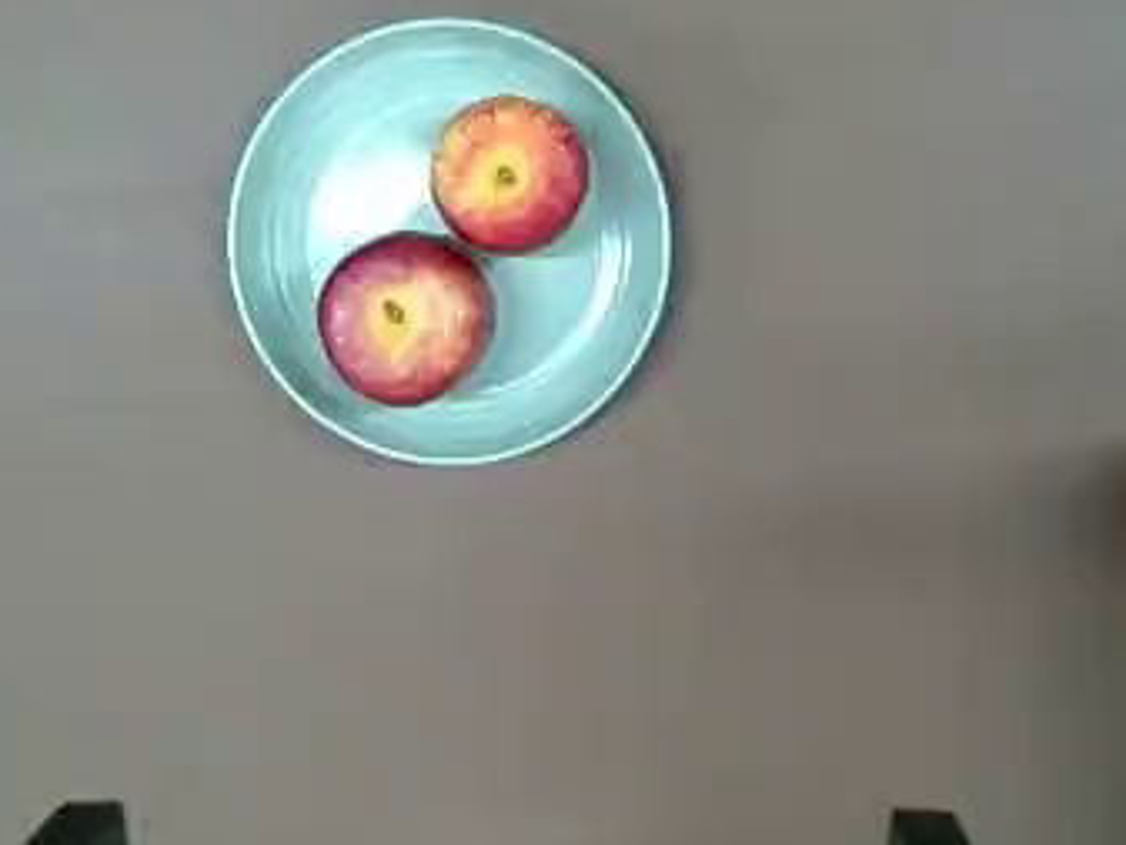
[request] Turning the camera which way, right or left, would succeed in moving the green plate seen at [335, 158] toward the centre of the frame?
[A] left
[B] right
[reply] [A] left
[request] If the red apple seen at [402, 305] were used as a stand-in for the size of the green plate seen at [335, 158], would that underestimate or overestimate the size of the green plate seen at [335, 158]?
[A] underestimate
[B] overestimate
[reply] [A] underestimate
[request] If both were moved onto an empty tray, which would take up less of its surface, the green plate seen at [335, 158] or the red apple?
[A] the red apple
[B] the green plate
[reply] [A] the red apple
